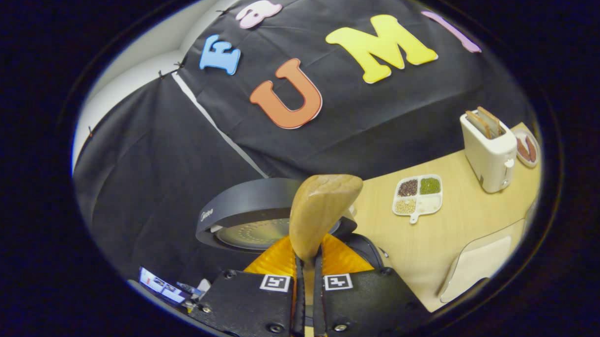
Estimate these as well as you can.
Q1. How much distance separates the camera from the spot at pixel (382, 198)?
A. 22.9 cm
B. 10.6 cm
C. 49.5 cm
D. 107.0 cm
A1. C. 49.5 cm

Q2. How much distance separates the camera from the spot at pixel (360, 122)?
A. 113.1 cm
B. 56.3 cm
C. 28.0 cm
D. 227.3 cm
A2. B. 56.3 cm

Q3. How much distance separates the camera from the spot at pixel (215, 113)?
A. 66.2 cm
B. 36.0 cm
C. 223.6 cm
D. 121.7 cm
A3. A. 66.2 cm

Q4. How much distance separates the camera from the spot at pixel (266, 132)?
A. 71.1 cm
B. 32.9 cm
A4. A. 71.1 cm

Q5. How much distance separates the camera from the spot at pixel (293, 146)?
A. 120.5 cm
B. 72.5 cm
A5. B. 72.5 cm

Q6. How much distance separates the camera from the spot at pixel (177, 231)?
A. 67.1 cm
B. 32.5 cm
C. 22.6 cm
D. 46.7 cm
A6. A. 67.1 cm

